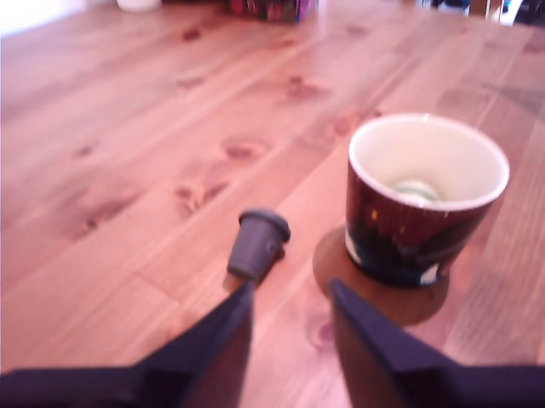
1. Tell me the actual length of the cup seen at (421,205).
10.4 cm.
